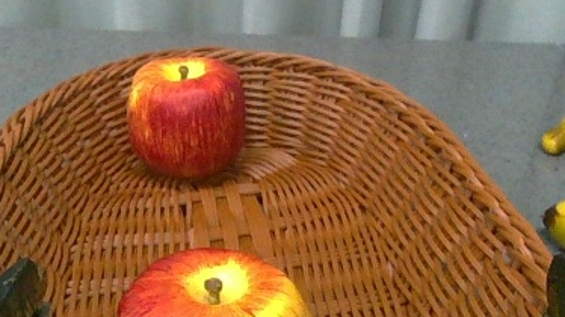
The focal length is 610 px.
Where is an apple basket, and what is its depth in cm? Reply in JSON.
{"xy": [352, 189], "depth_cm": 36.1}
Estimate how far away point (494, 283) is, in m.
0.244
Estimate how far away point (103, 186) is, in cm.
36.5
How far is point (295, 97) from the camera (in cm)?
39.5
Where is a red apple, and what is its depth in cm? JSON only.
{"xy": [188, 107], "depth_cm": 32.4}
